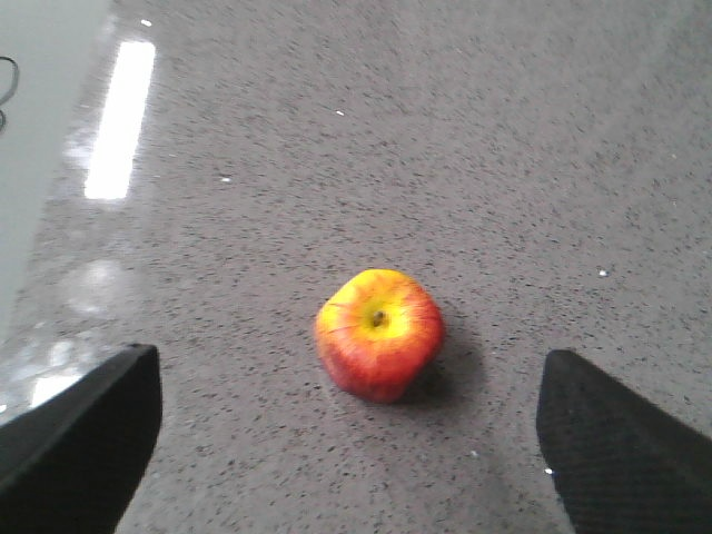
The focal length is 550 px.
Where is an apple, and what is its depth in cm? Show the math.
Location: (379, 330)
Edge pixels: (335, 382), (418, 284)
Span in the image = sqrt((418 - 335)^2 + (382 - 284)^2) = 128 px
Physical span ≈ 6.9 cm
Distance from the camera = focal length * physical span / span in the image = 550 * 6.9 / 128 = 29.6 cm
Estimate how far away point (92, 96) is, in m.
0.456
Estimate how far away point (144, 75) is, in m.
0.470
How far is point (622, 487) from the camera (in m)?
0.084
